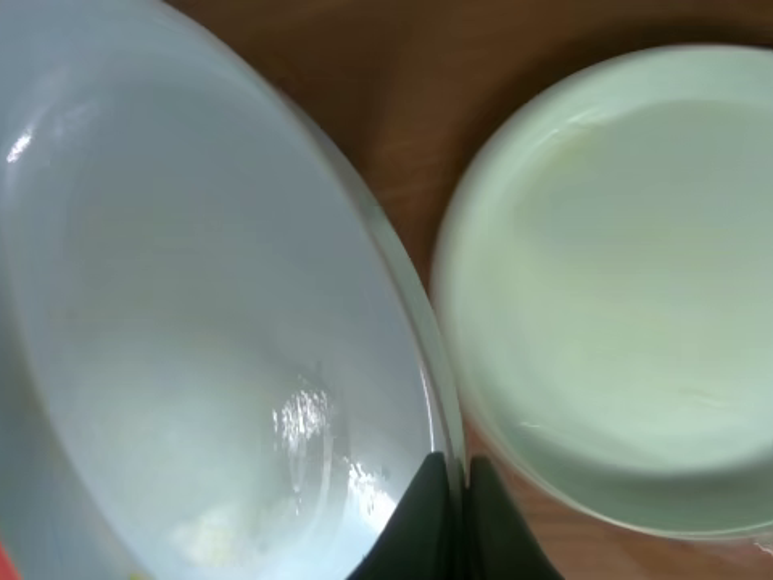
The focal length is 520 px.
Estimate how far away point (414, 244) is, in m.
0.261
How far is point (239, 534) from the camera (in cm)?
13.4
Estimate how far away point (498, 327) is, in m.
0.233
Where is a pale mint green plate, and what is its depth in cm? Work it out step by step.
Location: (704, 276)
Opposite edges: (705, 47), (705, 537)
Size in pixels = 537 - 47 = 490 px
Physical size ~ 19.1 cm
Distance = focal length * physical size / size in pixels = 520 * 19.1 / 490 = 20.3 cm
